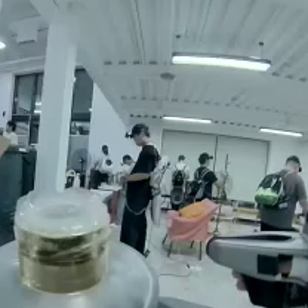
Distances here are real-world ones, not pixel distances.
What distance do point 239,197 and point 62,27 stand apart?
573.7 cm

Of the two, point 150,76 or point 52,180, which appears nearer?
point 52,180

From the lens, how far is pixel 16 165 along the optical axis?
1.693 m

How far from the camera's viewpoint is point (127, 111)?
5.838 m

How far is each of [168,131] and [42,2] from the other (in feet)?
16.511

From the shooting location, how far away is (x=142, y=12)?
2.429 m

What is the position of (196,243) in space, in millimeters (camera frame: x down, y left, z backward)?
(1607, -839, -4085)

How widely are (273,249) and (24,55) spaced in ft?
26.392

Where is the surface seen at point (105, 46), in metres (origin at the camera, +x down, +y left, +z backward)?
(-1.595, 0.619, -3.169)

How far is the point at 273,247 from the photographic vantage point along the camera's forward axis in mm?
205

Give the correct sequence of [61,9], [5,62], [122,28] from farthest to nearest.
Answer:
1. [5,62]
2. [122,28]
3. [61,9]

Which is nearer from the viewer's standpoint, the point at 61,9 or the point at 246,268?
the point at 246,268

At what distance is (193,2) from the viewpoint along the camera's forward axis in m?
2.252

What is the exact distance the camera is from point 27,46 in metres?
6.222

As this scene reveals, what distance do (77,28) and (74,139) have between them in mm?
3610

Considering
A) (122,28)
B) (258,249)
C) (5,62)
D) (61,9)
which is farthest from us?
(5,62)

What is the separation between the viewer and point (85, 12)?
2324 millimetres

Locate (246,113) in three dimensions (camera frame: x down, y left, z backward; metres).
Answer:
(-1.010, -2.296, -5.803)

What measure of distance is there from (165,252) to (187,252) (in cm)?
39.6

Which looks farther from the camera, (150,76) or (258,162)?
(258,162)

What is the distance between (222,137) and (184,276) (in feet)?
14.026

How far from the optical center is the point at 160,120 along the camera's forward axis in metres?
6.384

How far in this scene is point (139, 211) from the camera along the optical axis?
263.4 cm
